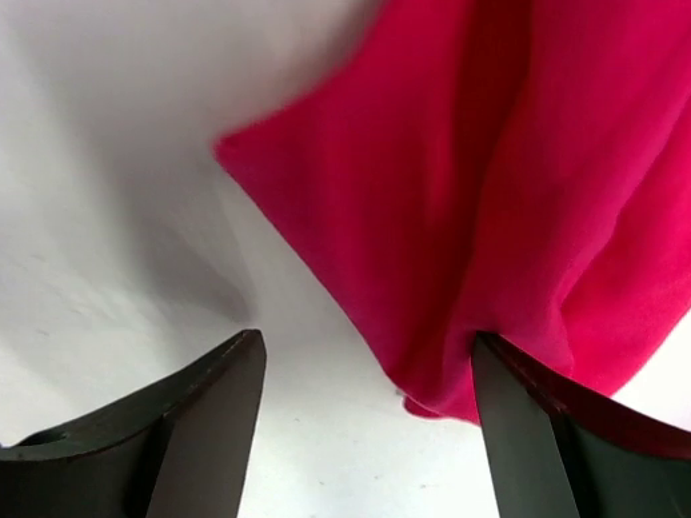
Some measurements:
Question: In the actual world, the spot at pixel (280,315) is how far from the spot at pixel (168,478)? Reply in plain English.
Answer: ~7.5 centimeters

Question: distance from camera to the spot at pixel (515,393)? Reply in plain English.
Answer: Around 10.3 centimeters.

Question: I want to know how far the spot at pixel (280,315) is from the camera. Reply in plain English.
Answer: It's about 15.5 centimeters away.

